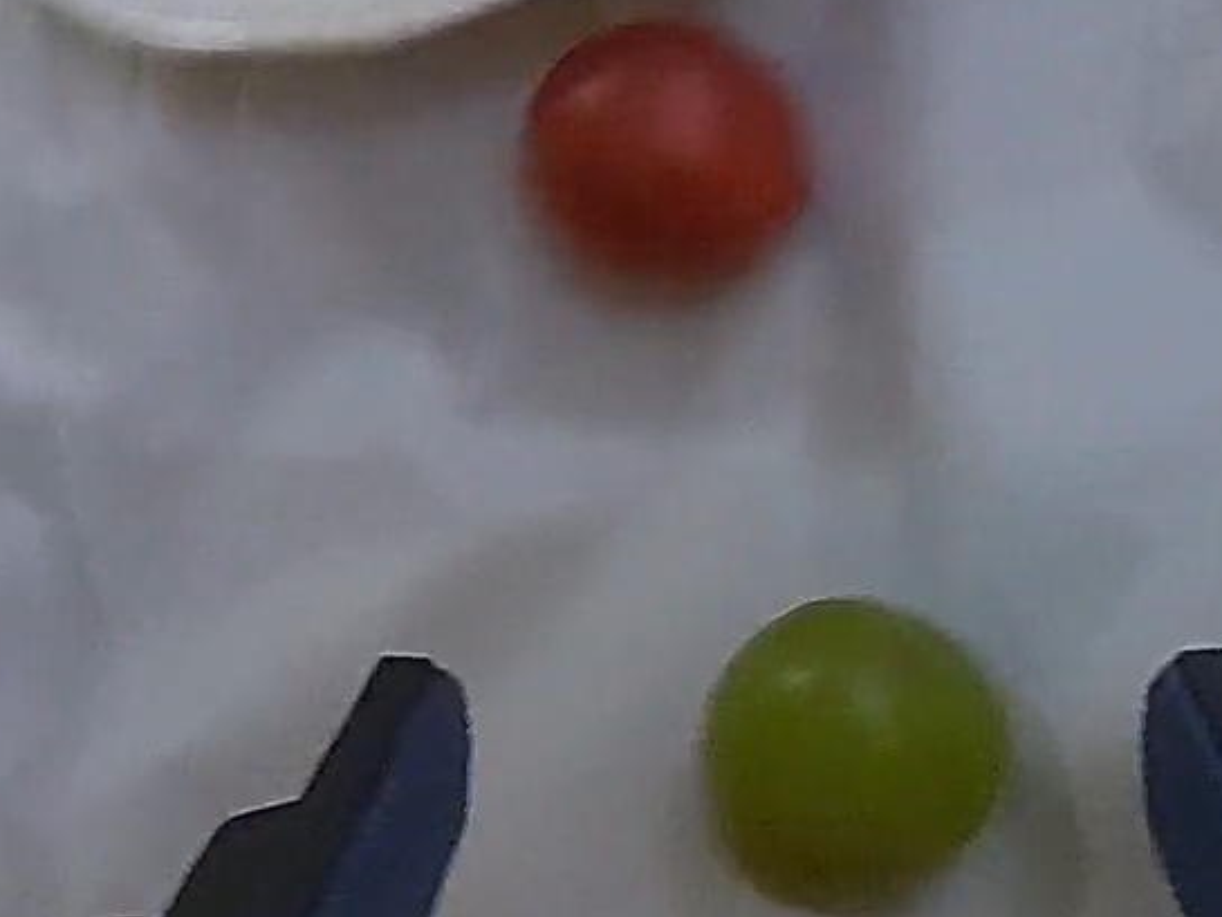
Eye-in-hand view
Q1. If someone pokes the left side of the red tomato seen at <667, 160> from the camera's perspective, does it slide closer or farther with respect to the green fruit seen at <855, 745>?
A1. closer

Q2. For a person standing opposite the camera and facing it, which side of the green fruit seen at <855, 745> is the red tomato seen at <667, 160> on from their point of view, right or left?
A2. right

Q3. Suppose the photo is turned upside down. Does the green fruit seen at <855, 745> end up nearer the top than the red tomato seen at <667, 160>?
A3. yes

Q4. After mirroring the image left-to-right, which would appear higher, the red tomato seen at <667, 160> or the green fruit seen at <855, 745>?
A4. the red tomato

